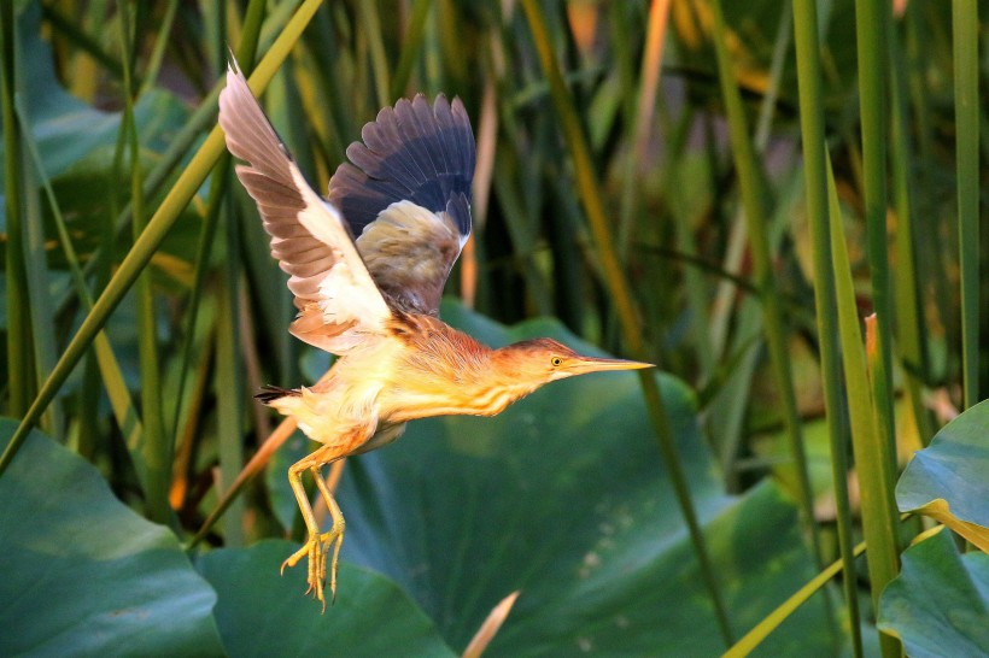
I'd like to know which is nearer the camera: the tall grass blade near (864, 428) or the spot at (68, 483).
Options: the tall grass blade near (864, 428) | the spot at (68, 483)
the tall grass blade near (864, 428)
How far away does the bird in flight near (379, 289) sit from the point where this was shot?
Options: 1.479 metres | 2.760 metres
1.479 metres
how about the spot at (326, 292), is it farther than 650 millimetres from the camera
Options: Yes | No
Yes
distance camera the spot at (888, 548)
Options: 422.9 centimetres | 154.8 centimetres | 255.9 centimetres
154.8 centimetres
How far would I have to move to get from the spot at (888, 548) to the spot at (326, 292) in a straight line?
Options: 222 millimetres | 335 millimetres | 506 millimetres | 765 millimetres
506 millimetres
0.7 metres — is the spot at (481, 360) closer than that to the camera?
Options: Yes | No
No
